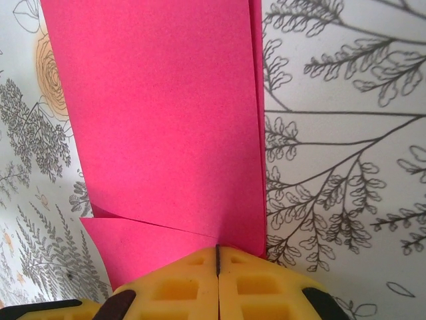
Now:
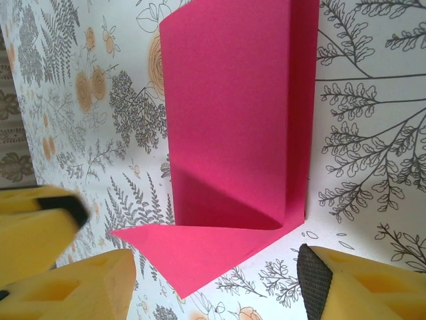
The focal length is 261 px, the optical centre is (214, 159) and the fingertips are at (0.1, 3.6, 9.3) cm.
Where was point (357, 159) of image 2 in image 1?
[281, 209]
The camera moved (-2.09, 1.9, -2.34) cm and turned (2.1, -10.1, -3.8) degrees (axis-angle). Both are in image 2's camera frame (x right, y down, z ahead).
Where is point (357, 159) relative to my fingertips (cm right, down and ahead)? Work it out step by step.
In image 1: (281, 209)
Lens distortion: small
Corrected for the turn = (281, 209) rotated by (-2.1, 10.1, 3.8) degrees = (330, 229)
Disparity in y = 229 - 159 = 70 px
Pixels from centre = 229 - 159 = 70 px
Depth = (focal length · move down - pixels from centre · move ahead) / disparity = (261 · 1.9 - 70 · (-2.34)) / 70 = (495.9 - (-163.8)) / 70 = 659.7 / 70 = 9.4 cm
Right of the camera = (x - centre x) · depth / focal length = (357 - 214) · 9.4 / 261 = 5.2 cm
Down from the camera = (y - centre y) · depth / focal length = (159 - 159) · 9.4 / 261 = 0.0 cm
From the fingertips = (right, down, depth) - fingertips = (5.2, 0.0, 9.4) - (0.1, 3.6, 9.3) = (5.1, -3.6, 0.1) cm
Between the fingers? no
